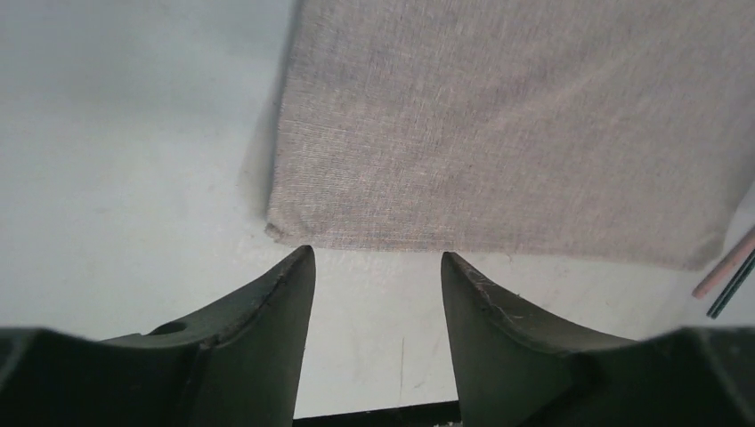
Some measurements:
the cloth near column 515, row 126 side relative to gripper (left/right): right
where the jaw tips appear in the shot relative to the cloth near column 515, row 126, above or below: below
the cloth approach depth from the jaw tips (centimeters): 12.4
